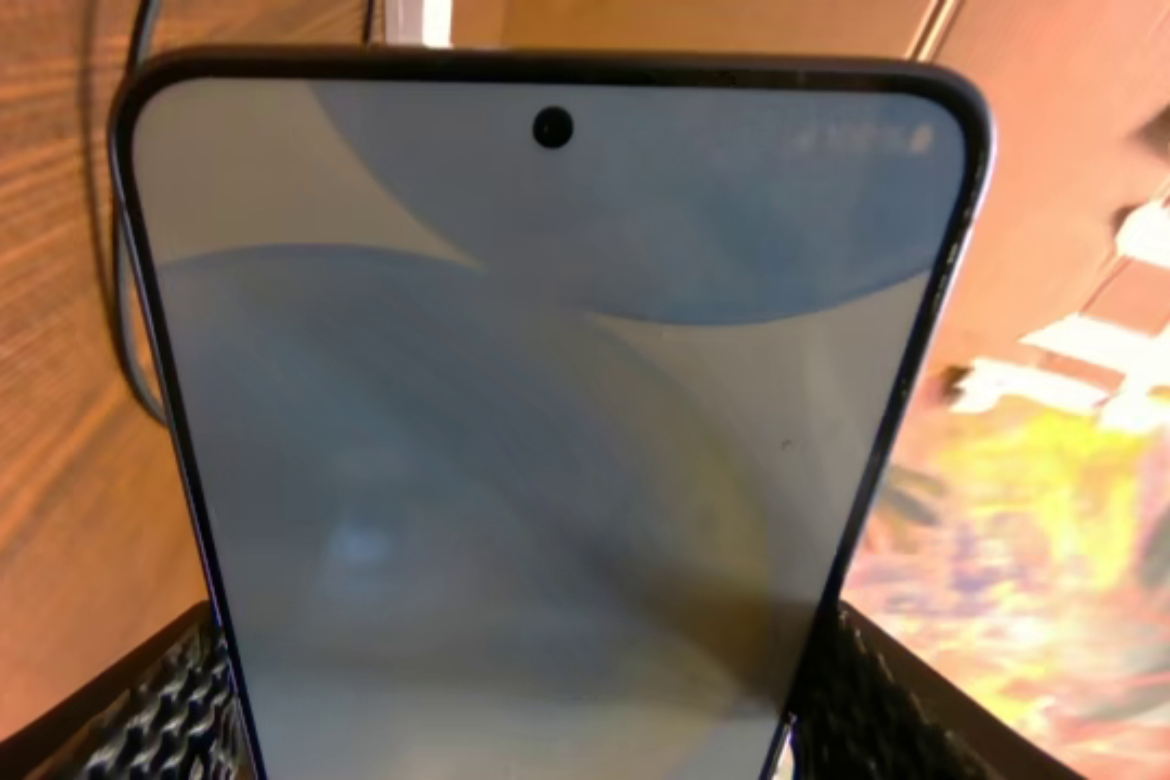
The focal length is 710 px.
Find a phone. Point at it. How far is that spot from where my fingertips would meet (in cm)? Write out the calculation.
Where the fingertips would meet: pixel (484, 640), depth ≈ 9.5 cm
Phone: pixel (544, 282), depth ≈ 6.4 cm
Forward = object depth - fingertip depth = 6.4 - 9.5 = -3.1 cm
Right of the fingertips ≈ 0.6 cm
Down from the fingertips ≈ -4.4 cm
Straight-line distance = sqrt(forward^2 + right^2 + down^2) = sqrt((-3.1)^2 + 0.6^2 + (-4.4)^2) = 5.4 cm
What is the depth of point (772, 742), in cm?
8.4
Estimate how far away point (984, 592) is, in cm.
114.9
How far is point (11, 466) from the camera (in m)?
0.19
